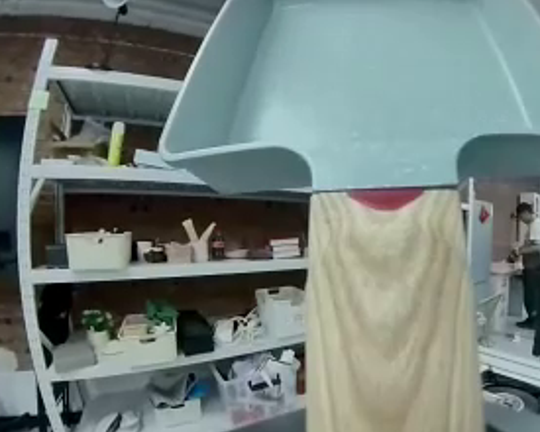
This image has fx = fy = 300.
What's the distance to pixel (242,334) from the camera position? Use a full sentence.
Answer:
Along the camera's viewing axis, pixel (242,334) is 1.61 m out.
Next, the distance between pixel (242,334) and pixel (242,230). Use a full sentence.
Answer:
Measured in 3D, the distance from pixel (242,334) to pixel (242,230) is 0.83 m.
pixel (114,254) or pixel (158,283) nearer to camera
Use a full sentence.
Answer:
Of pixel (114,254) and pixel (158,283), the one in front from the camera's view is pixel (114,254).
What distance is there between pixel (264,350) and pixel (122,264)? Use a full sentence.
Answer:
The distance of pixel (264,350) from pixel (122,264) is about 0.89 m.
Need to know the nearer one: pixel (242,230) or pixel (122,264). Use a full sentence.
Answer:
Depth-wise, of pixel (242,230) and pixel (122,264), the nearer is pixel (122,264).
